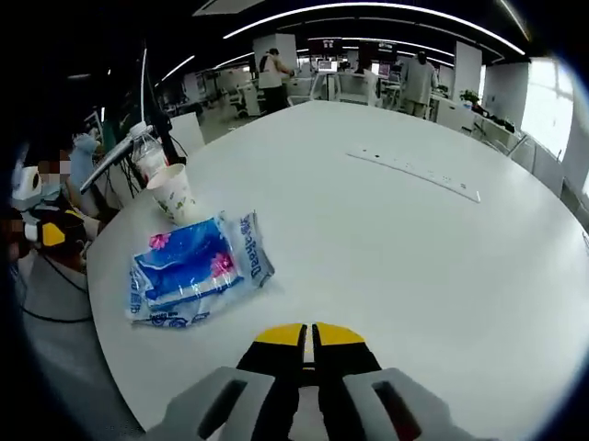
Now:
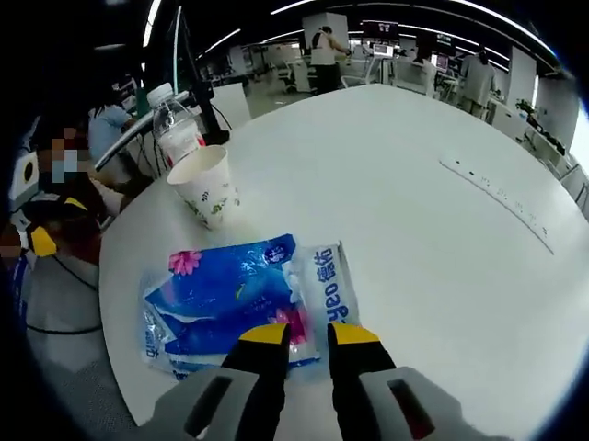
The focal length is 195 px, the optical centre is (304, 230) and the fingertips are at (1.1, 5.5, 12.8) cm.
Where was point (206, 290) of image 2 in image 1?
[173, 251]
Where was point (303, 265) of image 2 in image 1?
[233, 224]
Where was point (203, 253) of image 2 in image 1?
[172, 233]
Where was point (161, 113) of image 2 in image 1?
[139, 142]
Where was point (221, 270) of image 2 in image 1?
[183, 239]
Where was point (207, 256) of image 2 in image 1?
[174, 234]
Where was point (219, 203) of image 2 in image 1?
[181, 201]
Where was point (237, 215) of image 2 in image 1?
[194, 212]
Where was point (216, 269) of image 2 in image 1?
[180, 239]
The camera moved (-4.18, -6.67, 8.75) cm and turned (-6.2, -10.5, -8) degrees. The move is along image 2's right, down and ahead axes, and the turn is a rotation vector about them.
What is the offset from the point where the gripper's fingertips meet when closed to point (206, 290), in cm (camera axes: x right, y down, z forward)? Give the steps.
Match in image 1: (173, 251)
Lens distortion: too large to triangulate
Estimated depth ≈ 14.0 cm
Right of the camera ≈ -8.0 cm
Down from the camera ≈ 5.0 cm
From the fingertips = (right, down, depth) − fingertips = (-8.0, 5.0, 14.0) − (1.1, 5.5, 12.8) = (-9.1, -0.5, 1.2) cm
If I closed now, would that point be between the fingertips? no
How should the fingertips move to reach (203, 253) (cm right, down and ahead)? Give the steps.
Match in image 1: (172, 233)
Lens distortion: too large to triangulate
Estimated depth ≈ 16.6 cm
Right of the camera ≈ -9.5 cm
Down from the camera ≈ 2.1 cm
From the fingertips = (right, down, depth) − fingertips = (-9.5, 2.1, 16.6) − (1.1, 5.5, 12.8) = (-10.6, -3.4, 3.8) cm
If I closed now, would that point be between the fingertips? no
